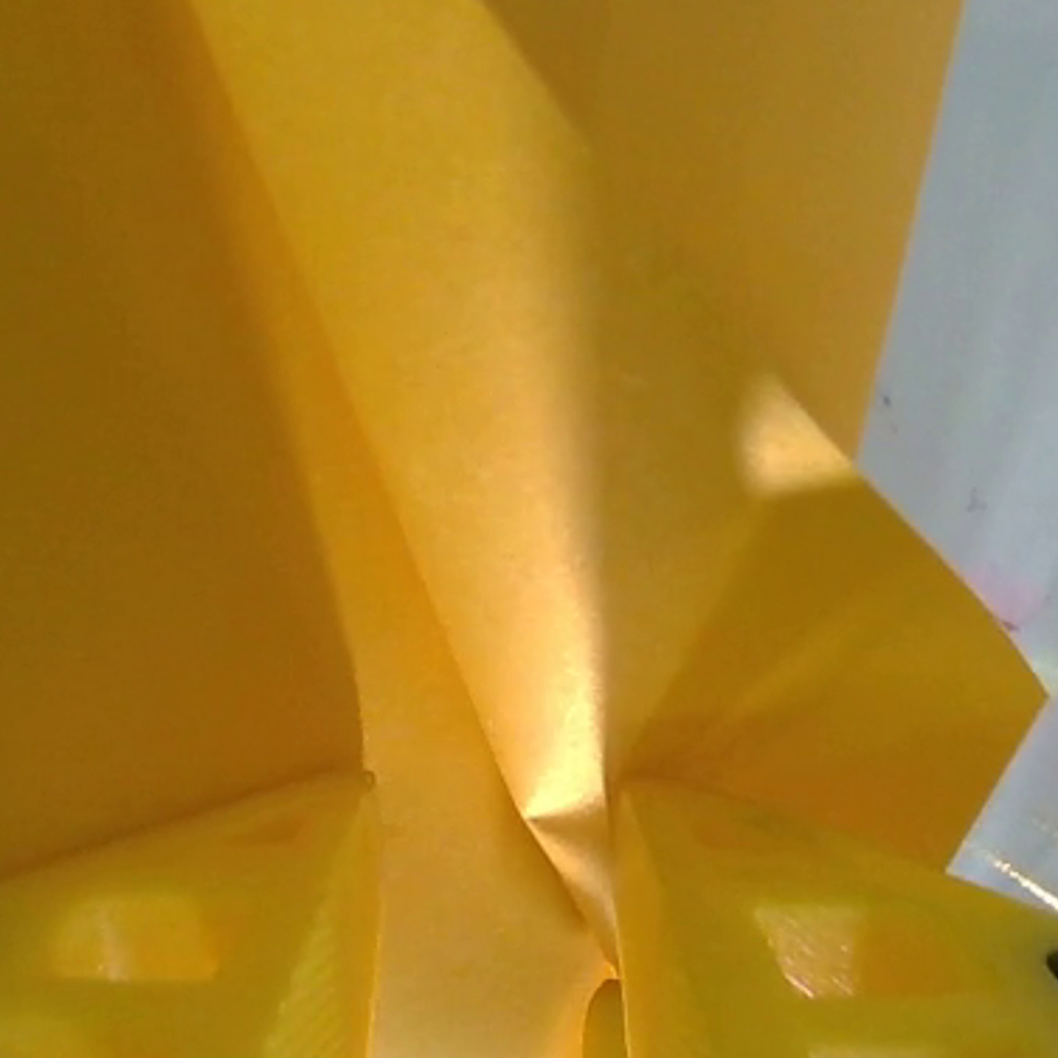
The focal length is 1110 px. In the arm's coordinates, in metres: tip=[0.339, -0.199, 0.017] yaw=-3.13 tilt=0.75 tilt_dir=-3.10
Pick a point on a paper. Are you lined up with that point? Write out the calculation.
Paper: pixel (437, 381)
Where the gripper would land, going straight down: (456, 795)
Offset right in the image ≈ -0.001 m
Offset up in the image ≈ 0.040 m
Image right, in the arm's axes = (cos(yaw), sin(yaw)) = (cos(-3.13), sin(-3.13)) = (-1.000, -0.012)
Image up, in the arm's axes = (-sin(yaw), cos(yaw)) = (0.012, -1.000)
Move = offset right * image right + offset up * image up = -0.001 * (-1.000, -0.012) + 0.040 * (0.012, -1.000) = (0.001, -0.040) m
New position = tip + move = (0.339, -0.199) + (0.001, -0.040) = (0.340, -0.239) m
Length of the move = sqrt(0.001^2 + (-0.040)^2) = 0.040 m
Lined up (within 0.02 m)? 0.040 >= 0.02, so no
